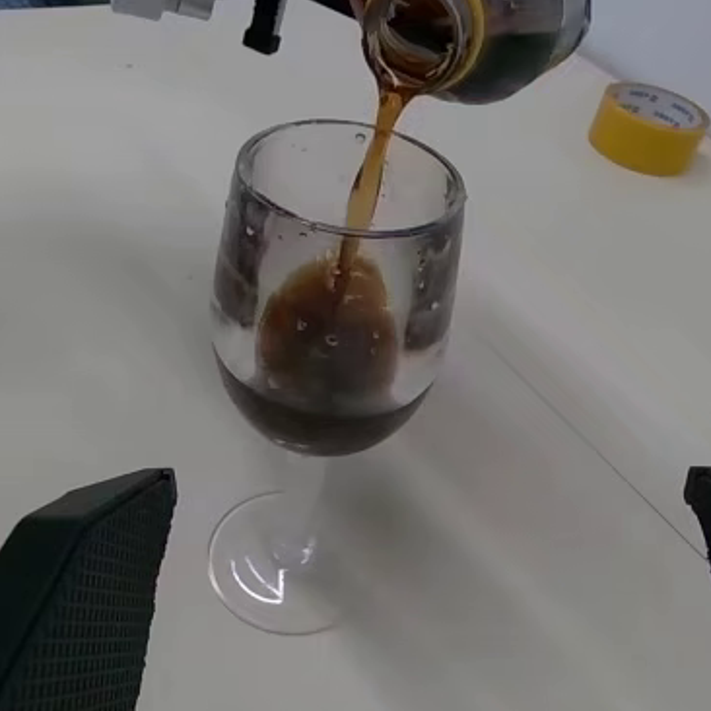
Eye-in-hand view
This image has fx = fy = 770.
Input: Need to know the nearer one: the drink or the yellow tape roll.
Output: The drink is the nearer one.
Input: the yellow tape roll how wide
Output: Best guess: 87 mm.
